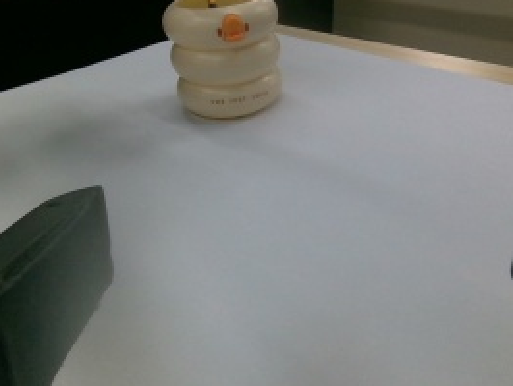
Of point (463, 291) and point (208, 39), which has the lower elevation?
point (463, 291)
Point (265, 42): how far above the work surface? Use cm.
6.2 cm
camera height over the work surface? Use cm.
17.1 cm
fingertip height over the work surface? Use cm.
10.1 cm
